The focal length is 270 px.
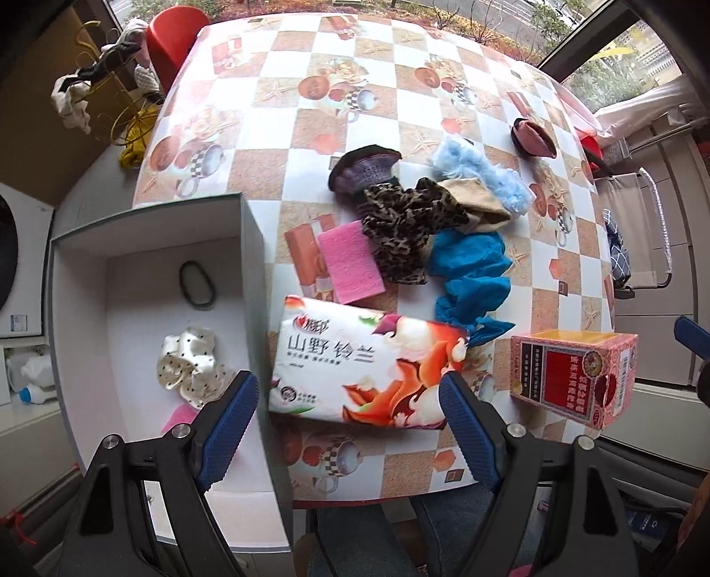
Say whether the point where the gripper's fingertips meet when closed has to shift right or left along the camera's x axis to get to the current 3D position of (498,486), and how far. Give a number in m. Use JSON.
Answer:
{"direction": "right", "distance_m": 0.042}

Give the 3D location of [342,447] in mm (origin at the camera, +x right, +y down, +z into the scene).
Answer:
(-6, 151, 258)

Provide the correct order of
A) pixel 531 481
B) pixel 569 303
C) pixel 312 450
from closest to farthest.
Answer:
pixel 531 481, pixel 312 450, pixel 569 303

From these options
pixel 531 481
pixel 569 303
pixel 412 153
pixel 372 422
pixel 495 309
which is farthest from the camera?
pixel 569 303

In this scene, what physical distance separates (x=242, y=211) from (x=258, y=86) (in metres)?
0.250

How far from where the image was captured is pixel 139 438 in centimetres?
21.8

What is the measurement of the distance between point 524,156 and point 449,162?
183mm

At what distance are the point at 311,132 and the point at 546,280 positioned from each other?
0.356 m

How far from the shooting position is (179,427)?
0.231 feet

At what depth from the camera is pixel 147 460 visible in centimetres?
5.5

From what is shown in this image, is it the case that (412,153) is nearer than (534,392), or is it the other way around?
(534,392)

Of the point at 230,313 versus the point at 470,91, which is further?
the point at 470,91

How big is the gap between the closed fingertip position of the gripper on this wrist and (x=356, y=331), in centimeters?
7.0

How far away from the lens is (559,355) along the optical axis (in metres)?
0.207

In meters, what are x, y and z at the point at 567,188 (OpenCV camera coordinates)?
(0.368, -0.191, 0.316)

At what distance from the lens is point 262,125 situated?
25.9 centimetres

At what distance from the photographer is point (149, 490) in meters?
0.198

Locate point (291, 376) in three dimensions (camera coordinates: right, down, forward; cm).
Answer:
(-4.1, 5.4, 19.3)

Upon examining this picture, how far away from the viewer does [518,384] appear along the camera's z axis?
0.274m

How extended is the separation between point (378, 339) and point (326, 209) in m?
0.146

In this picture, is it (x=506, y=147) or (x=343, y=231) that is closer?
(x=343, y=231)

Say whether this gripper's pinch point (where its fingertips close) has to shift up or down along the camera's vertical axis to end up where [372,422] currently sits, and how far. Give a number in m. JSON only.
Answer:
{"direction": "down", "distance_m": 0.059}

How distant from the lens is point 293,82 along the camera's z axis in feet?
0.870

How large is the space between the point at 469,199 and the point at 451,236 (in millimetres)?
43

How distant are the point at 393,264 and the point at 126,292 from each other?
11.26 inches

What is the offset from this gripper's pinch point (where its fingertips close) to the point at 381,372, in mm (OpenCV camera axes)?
(25, 17, 67)

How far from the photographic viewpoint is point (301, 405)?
0.636ft
